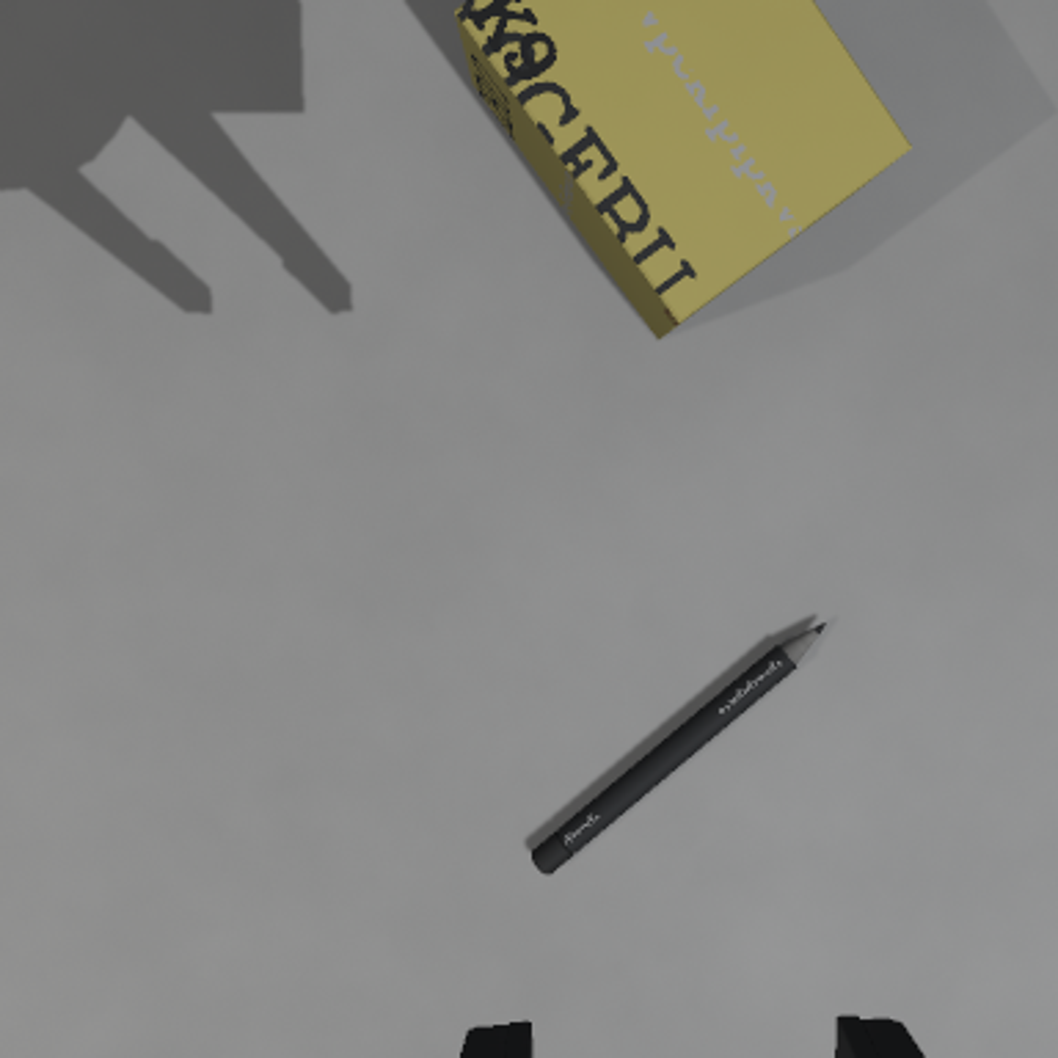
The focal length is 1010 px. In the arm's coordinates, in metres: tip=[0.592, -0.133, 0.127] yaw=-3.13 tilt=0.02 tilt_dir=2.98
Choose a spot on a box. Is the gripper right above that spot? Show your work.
Box: at (681, 130)
Going straight down, the gripper lands at: (599, 624)
Error right in the image ≈ 0.018 m
Error up in the image ≈ 0.131 m
Image right, in the arm's axes = (cos(yaw), sin(yaw)) = (cos(-3.13), sin(-3.13)) = (-1.000, -0.012)
Image up, in the arm's axes = (-sin(yaw), cos(yaw)) = (0.012, -1.000)
Move = error right · image right + error up · image up = 0.018 · (-1.000, -0.012) + 0.131 · (0.012, -1.000) = (-0.016, -0.131) m
Target = tip + move = (0.592, -0.133) + (-0.016, -0.131) = (0.576, -0.264) m
Distance to move = √((-0.016)² + (-0.131)²) = 0.132 m
Lined up (within 0.02 m)? 0.132 ≥ 0.02, so no
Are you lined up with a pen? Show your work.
Pen: at (673, 753)
Going straight down, the gripper lands at: (599, 624)
Error right in the image ≈ 0.023 m
Error up in the image ≈ -0.038 m
Image right, in the arm's axes = (cos(yaw), sin(yaw)) = (cos(-3.13), sin(-3.13)) = (-1.000, -0.012)
Image up, in the arm's axes = (-sin(yaw), cos(yaw)) = (0.012, -1.000)
Move = error right · image right + error up · image up = 0.023 · (-1.000, -0.012) + (-0.038) · (0.012, -1.000) = (-0.023, 0.038) m
Target = tip + move = (0.592, -0.133) + (-0.023, 0.038) = (0.569, -0.095) m
Distance to move = √((-0.023)² + 0.038²) = 0.044 m
Lined up (within 0.02 m)? 0.044 ≥ 0.02, so no
